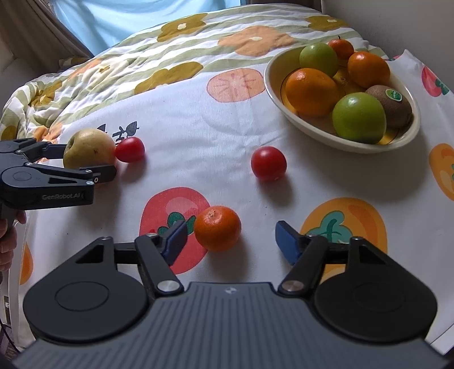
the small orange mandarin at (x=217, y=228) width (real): 0.037 meters
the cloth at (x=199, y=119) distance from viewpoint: 0.254 meters
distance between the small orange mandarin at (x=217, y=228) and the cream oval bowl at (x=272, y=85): 0.169 meters
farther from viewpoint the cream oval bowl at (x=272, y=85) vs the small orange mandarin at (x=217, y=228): The cream oval bowl
